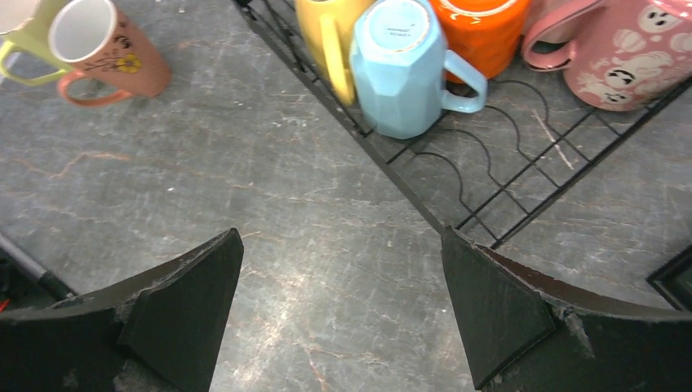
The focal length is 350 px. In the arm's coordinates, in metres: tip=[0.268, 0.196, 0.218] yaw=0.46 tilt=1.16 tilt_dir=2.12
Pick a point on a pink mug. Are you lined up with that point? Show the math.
Pink mug: at (626, 59)
Spot straight below the gripper: (387, 268)
Offset right in the image: about 0.187 m
Offset up in the image: about 0.139 m
Image right, in the arm's axes = (cos(yaw), sin(yaw)) = (cos(0.46), sin(0.46)) = (0.896, 0.444)
Image up, in the arm's axes = (-sin(yaw), cos(yaw)) = (-0.444, 0.896)
Move = offset right * image right + offset up * image up = 0.187 * (0.896, 0.444) + 0.139 * (-0.444, 0.896) = (0.106, 0.208) m
New position = tip + move = (0.268, 0.196) + (0.106, 0.208) = (0.374, 0.404) m
Length of the move = sqrt(0.106^2 + 0.208^2) = 0.233 m
Lined up (within 0.02 m)? 0.233 >= 0.02, so no
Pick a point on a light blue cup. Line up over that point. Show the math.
Light blue cup: at (402, 57)
Spot straight below the gripper: (387, 268)
Offset right in the image: about 0.029 m
Offset up in the image: about 0.135 m
Image right, in the arm's axes = (cos(yaw), sin(yaw)) = (cos(0.46), sin(0.46)) = (0.896, 0.444)
Image up, in the arm's axes = (-sin(yaw), cos(yaw)) = (-0.444, 0.896)
Move = offset right * image right + offset up * image up = 0.029 * (0.896, 0.444) + 0.135 * (-0.444, 0.896) = (-0.034, 0.134) m
New position = tip + move = (0.268, 0.196) + (-0.034, 0.134) = (0.234, 0.330) m
Length of the move = sqrt((-0.034)^2 + 0.134^2) = 0.138 m
Lined up before moving (within 0.02 m)? 0.138 >= 0.02, so no
